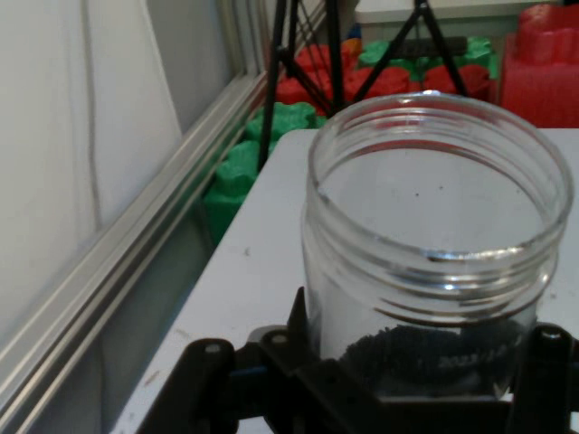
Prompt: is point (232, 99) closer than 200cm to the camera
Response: yes

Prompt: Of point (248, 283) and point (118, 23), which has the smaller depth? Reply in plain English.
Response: In the comparison between point (248, 283) and point (118, 23), the closer to the camera is point (248, 283).

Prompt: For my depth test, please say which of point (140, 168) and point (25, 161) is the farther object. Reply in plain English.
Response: Of point (140, 168) and point (25, 161), the one with the larger depth is point (140, 168).

